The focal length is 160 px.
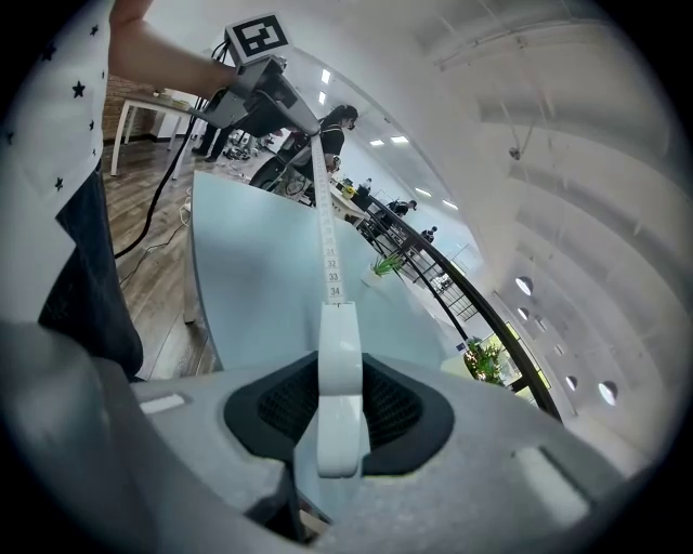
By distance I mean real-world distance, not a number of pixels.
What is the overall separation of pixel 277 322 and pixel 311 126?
286 millimetres

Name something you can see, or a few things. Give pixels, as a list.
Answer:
- case (339, 406)
- tape (327, 243)

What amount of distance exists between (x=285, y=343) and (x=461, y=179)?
3718 mm

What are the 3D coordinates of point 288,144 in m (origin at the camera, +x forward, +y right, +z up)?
(1.316, -0.520, 1.250)

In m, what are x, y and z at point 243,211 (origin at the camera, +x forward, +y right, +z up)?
(0.339, -0.232, 0.145)

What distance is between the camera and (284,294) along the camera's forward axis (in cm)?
25.6

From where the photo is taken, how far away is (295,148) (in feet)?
4.346

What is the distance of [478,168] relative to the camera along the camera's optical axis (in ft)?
7.513

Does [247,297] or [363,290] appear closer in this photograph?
[247,297]

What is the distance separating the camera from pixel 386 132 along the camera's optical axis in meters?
3.848

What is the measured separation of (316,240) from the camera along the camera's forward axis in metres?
0.477

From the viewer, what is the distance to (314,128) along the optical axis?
194 millimetres

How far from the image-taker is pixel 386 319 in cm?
40.2

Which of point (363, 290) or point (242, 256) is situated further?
point (363, 290)

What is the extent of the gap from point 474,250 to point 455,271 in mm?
4315

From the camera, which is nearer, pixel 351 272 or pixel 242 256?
pixel 242 256

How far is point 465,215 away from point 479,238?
95.6cm

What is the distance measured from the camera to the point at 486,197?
2680 mm
